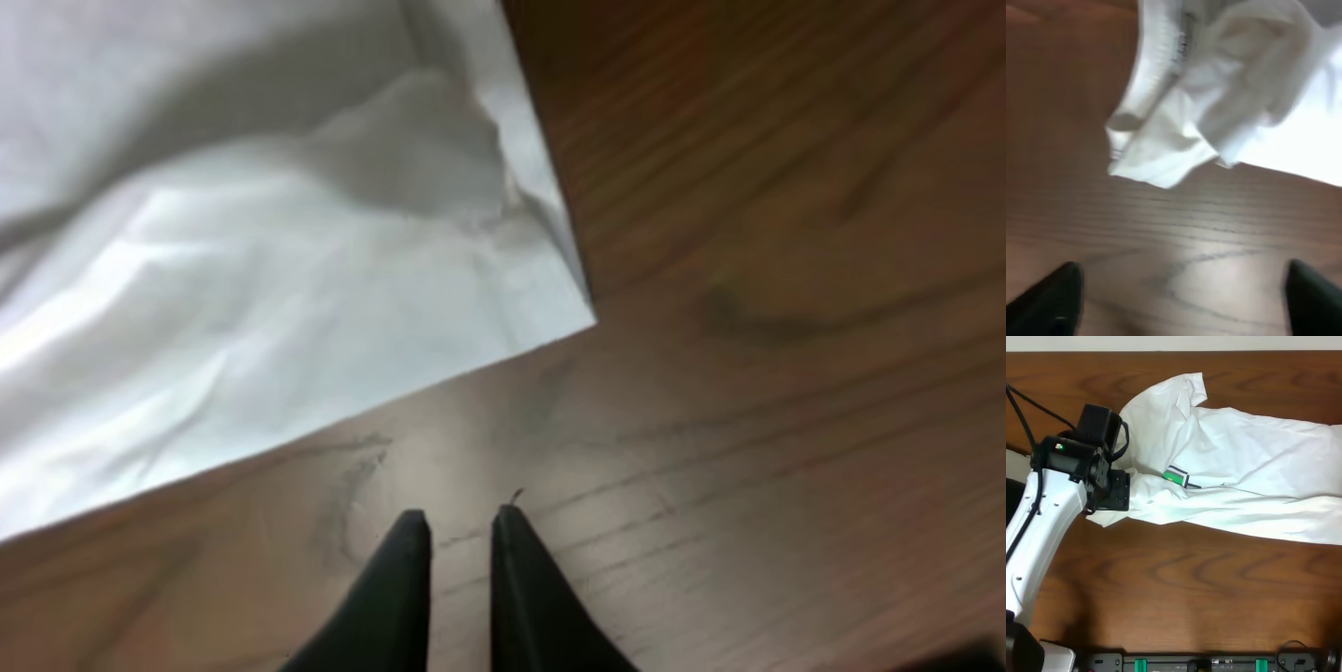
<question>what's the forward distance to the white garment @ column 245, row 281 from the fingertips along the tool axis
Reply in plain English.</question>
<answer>118 millimeters ahead.</answer>
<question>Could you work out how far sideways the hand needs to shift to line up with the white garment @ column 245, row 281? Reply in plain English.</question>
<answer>Probably 73 millimeters left.</answer>
